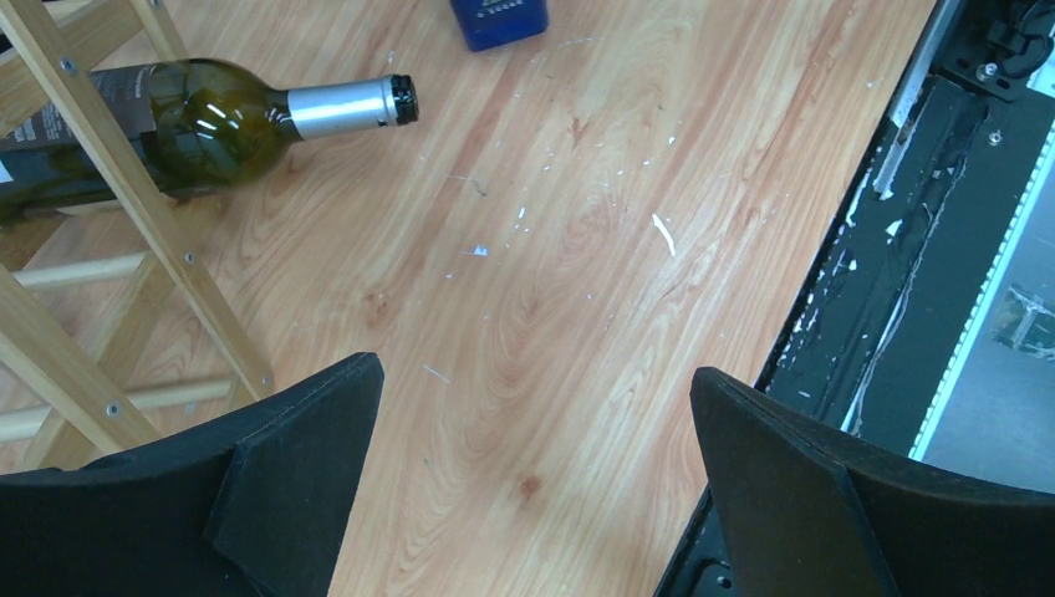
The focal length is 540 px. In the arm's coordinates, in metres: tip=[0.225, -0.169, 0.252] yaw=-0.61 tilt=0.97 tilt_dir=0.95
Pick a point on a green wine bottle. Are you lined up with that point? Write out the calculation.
Green wine bottle: pixel (187, 118)
Going straight down, the gripper lands at: (532, 361)
Error right in the image ≈ -0.188 m
Error up in the image ≈ 0.126 m
Image right, in the arm's axes = (cos(yaw), sin(yaw)) = (cos(-0.61), sin(-0.61)) = (0.820, -0.573)
Image up, in the arm's axes = (-sin(yaw), cos(yaw)) = (0.573, 0.820)
Move = error right * image right + error up * image up = -0.188 * (0.820, -0.573) + 0.126 * (0.573, 0.820) = (-0.082, 0.211) m
Target = tip + move = (0.225, -0.169) + (-0.082, 0.211) = (0.143, 0.042) m
Distance to move = sqrt((-0.082)^2 + 0.211^2) = 0.226 m
Lined up (within 0.02 m)? 0.226 >= 0.02, so no
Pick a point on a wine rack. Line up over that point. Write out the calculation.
Wine rack: pixel (142, 187)
Going straight down, the gripper lands at: (532, 361)
Error right in the image ≈ -0.198 m
Error up in the image ≈ 0.085 m
Image right, in the arm's axes = (cos(yaw), sin(yaw)) = (cos(-0.61), sin(-0.61)) = (0.820, -0.573)
Image up, in the arm's axes = (-sin(yaw), cos(yaw)) = (0.573, 0.820)
Move = error right * image right + error up * image up = -0.198 * (0.820, -0.573) + 0.085 * (0.573, 0.820) = (-0.114, 0.183) m
Target = tip + move = (0.225, -0.169) + (-0.114, 0.183) = (0.111, 0.014) m
Distance to move = sqrt((-0.114)^2 + 0.183^2) = 0.216 m
Lined up to begin with (within 0.02 m)? 0.216 >= 0.02, so no
